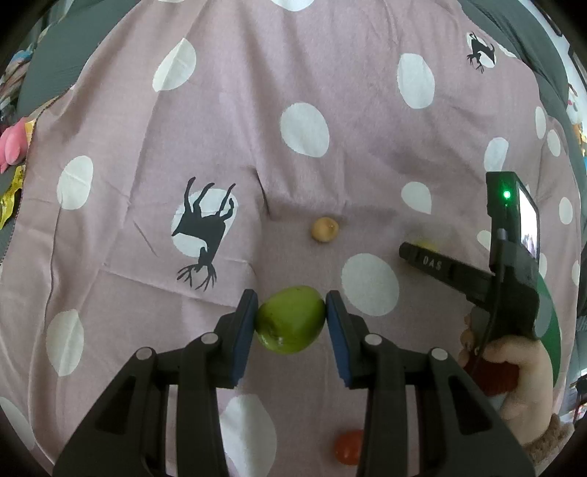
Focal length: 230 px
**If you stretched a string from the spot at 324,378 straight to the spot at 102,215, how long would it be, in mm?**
269 mm

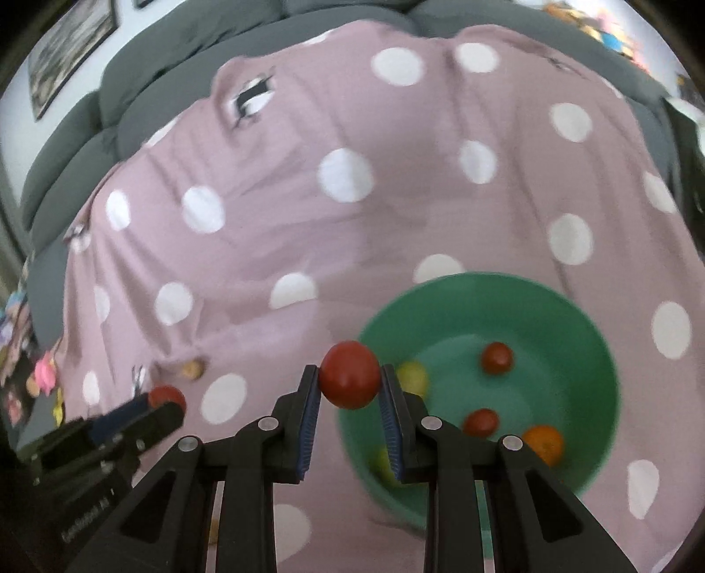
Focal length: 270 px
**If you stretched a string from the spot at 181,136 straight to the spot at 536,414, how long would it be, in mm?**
537 mm

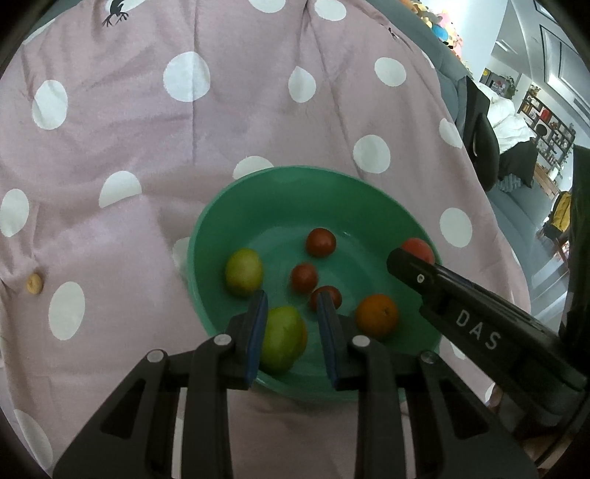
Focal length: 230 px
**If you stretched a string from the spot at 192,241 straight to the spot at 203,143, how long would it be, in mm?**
214 mm

